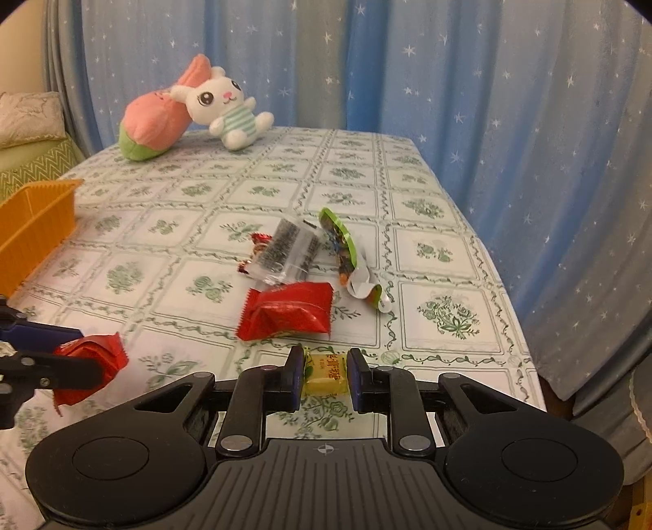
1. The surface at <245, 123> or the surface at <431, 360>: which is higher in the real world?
The surface at <245, 123>.
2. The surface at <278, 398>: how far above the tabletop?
9.1 centimetres.
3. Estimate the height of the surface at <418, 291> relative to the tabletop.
0.0 centimetres.
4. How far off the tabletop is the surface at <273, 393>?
9.3 centimetres.
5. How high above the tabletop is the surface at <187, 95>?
11.6 centimetres.
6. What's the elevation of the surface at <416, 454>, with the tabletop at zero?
11.5 centimetres.
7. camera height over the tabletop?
17.7 centimetres.
